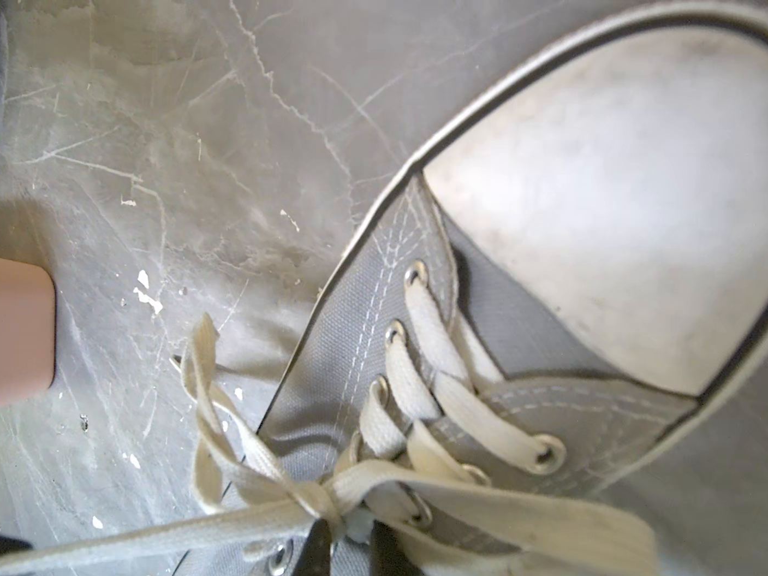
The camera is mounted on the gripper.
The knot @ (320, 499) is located 1.5 cm from the end effector's fingertips.
